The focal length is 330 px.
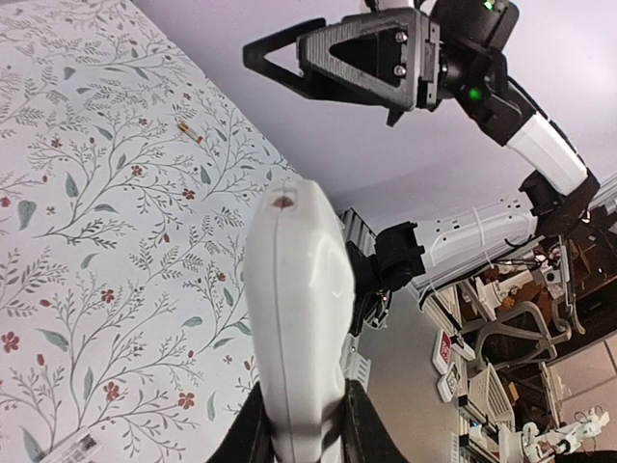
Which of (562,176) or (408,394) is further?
(408,394)

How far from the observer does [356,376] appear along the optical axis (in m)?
0.46

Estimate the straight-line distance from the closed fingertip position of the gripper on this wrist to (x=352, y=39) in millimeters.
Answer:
170

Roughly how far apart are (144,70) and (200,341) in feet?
1.38

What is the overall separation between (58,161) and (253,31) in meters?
0.46

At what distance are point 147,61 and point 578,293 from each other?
5295 millimetres

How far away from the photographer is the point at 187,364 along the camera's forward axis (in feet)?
0.95

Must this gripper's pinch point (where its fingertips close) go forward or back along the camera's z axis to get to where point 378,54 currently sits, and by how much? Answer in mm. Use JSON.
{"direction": "forward", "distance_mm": 78}

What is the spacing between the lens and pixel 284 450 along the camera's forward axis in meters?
0.07

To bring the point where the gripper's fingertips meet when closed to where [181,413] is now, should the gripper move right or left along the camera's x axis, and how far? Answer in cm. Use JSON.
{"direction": "left", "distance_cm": 11.5}

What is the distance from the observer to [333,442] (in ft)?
0.26

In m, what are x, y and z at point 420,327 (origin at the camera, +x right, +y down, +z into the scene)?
(0.268, 0.236, 0.712)

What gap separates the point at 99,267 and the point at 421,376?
2.019ft

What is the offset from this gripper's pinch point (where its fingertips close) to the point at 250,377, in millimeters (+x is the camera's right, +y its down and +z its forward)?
(-62, 114, 242)

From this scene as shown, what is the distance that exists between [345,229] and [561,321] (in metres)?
1.53

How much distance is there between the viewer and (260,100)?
0.64 m

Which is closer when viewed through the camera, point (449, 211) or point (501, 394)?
point (449, 211)

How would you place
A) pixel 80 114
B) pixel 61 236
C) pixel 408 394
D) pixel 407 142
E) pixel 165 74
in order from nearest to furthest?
pixel 61 236
pixel 80 114
pixel 165 74
pixel 408 394
pixel 407 142

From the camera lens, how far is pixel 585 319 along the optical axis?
313.3 cm

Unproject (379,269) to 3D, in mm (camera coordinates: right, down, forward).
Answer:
(118, 69, 515)

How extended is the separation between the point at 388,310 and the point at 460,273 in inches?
9.91

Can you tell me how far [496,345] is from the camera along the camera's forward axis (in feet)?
5.72

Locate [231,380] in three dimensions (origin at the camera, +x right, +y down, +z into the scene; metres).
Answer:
(-0.078, 0.163, 0.316)

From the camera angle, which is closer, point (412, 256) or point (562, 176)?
point (562, 176)

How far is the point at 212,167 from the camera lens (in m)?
0.46

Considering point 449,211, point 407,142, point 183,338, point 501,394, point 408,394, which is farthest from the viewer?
point 501,394

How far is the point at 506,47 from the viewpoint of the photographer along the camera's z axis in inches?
18.76
